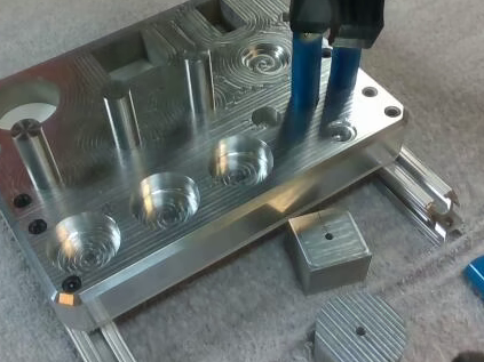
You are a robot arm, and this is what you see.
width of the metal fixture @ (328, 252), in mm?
47 millimeters
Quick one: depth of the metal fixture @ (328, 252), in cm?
41.2 centimeters
